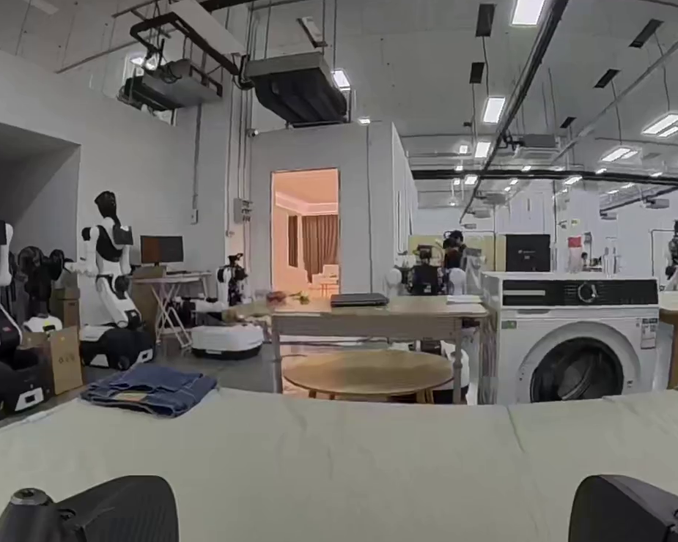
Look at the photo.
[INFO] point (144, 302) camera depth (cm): 426
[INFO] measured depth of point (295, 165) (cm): 653
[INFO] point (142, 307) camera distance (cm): 426
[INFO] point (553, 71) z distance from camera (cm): 748
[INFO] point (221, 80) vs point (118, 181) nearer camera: point (118, 181)
